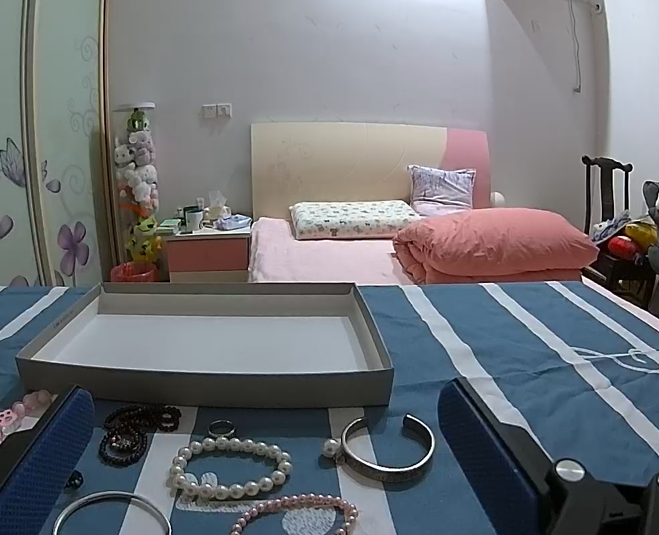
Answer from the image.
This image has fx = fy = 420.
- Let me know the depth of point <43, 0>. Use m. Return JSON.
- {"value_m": 1.22}
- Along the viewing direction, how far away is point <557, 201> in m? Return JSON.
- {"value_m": 2.68}
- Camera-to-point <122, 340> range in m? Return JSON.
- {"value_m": 0.40}
